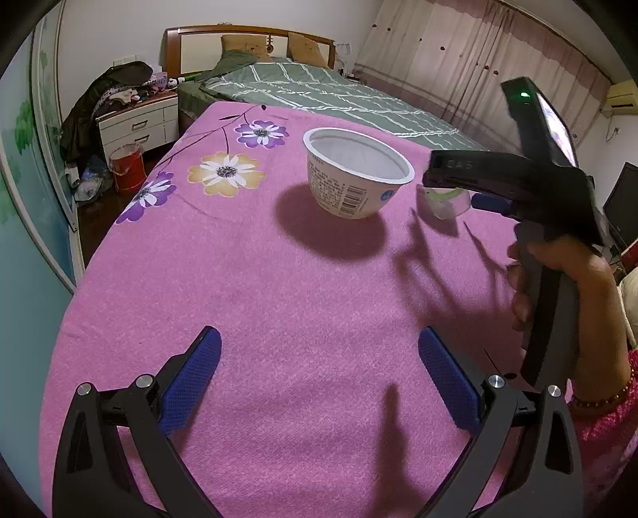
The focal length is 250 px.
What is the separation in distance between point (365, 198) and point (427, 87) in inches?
123.88

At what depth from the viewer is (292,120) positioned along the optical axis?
11.36 inches

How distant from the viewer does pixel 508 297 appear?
0.190 meters

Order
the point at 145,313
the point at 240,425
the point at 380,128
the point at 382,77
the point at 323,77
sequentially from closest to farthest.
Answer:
the point at 240,425
the point at 145,313
the point at 380,128
the point at 323,77
the point at 382,77

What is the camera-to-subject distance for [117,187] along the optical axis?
3.689ft

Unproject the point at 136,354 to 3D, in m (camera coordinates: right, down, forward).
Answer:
(-0.095, 0.048, 0.098)

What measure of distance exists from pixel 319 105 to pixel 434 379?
1.275 meters

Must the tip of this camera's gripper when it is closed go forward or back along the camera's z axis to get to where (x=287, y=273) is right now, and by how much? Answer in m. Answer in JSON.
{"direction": "forward", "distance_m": 0.023}

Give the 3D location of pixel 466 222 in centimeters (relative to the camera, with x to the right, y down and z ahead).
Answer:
(17.9, -4.8, 25.2)

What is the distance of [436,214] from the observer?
0.238m

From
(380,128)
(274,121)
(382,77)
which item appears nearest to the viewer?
(274,121)

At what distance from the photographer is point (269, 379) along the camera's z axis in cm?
11.0

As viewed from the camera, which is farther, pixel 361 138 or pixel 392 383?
pixel 361 138

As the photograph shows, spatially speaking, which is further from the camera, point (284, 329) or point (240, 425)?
point (284, 329)

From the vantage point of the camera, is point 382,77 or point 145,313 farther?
point 382,77

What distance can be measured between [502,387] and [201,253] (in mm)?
172

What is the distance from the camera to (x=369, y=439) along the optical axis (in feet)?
0.323

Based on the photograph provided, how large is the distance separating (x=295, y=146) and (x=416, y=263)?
0.183 m

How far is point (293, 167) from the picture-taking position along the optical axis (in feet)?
0.764

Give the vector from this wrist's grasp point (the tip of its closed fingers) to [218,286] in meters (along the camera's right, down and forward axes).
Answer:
(-0.058, -0.021, 0.006)

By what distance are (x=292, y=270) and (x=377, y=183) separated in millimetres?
82

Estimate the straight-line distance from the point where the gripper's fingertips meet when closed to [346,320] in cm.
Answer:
2.1

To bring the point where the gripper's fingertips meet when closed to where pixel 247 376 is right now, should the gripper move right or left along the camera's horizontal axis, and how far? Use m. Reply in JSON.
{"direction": "left", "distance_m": 0.034}

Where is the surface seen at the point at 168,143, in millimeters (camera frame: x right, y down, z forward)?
(-1093, -880, 1418)

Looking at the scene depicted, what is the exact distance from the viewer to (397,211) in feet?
0.744

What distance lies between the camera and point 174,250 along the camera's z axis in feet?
0.474

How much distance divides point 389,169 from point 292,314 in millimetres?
155
